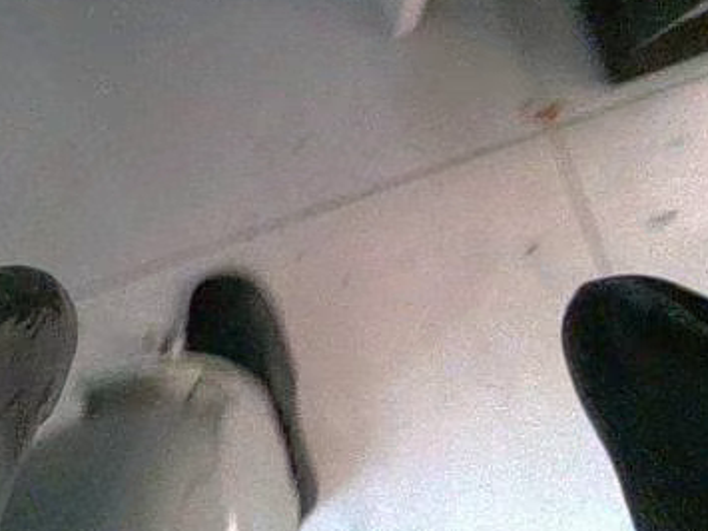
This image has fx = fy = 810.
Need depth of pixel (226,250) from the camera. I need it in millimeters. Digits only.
621
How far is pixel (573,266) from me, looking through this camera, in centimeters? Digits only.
63.7
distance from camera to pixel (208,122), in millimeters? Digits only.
615
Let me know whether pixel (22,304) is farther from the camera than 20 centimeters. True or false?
False.
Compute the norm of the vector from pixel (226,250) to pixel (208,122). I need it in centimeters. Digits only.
10.1
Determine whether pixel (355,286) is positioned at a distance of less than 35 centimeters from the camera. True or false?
False.
